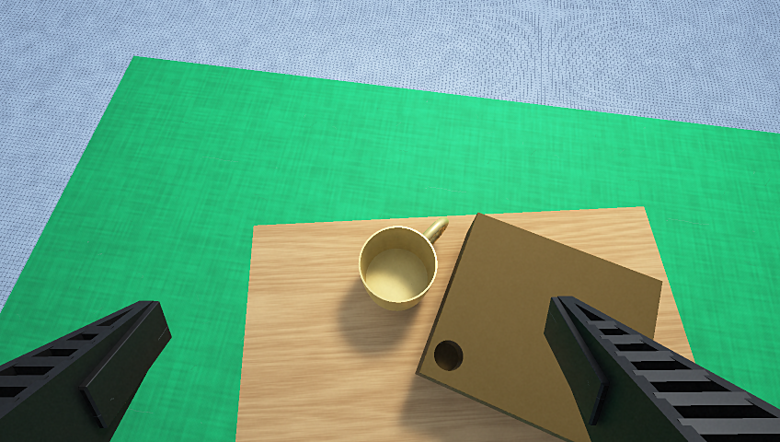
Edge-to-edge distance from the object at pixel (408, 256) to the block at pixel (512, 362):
0.7 in
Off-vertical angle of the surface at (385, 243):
3°
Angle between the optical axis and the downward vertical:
22°
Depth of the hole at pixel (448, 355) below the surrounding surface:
1.0 in
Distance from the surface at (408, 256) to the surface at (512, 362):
6.0 in
